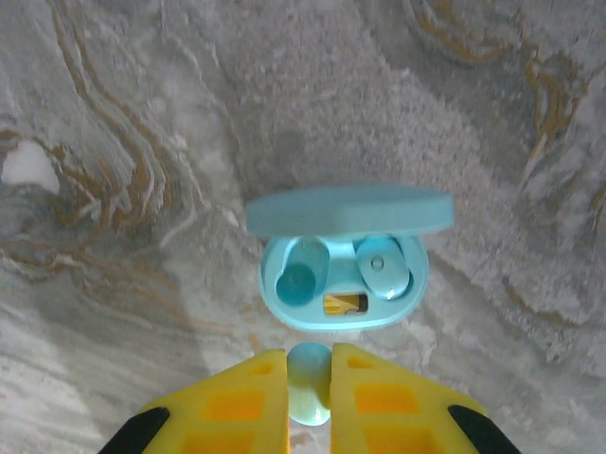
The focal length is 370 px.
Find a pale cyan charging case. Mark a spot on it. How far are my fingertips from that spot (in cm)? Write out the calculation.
Where the fingertips would meet: at (308, 367), depth ≈ 9.3 cm
Pale cyan charging case: at (314, 288), depth ≈ 12.9 cm
Ahead = object depth - fingertip depth = 12.9 - 9.3 = 3.6 cm
Right of the fingertips ≈ 0.3 cm
Down from the fingertips ≈ -1.4 cm
Straight-line distance = √(ahead² + right² + down²) = √(3.6² + 0.3² + (-1.4)²) = 3.9 cm
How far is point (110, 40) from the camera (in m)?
0.133
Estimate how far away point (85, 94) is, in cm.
13.5
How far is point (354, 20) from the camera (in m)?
0.133
